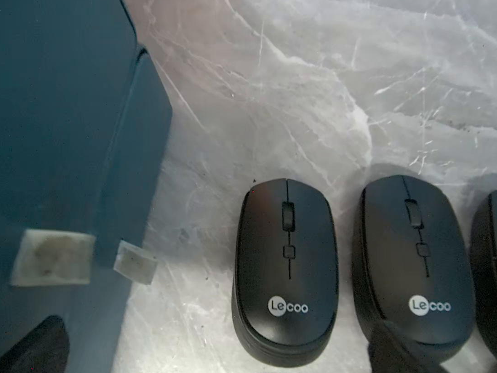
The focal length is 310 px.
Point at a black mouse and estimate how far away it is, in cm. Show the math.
Position in the image: (283, 299)
Edge pixels: (235, 268), (337, 277)
Size in the image = sqrt((337 - 235)^2 + (277 - 268)^2) = 102 px
Physical size: about 5.7 cm
Depth = focal length * physical size / size in the image = 310 * 5.7 / 102 = 17.3 cm
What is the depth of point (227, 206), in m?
0.205
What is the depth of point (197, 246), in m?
0.200
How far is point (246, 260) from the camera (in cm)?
17.4
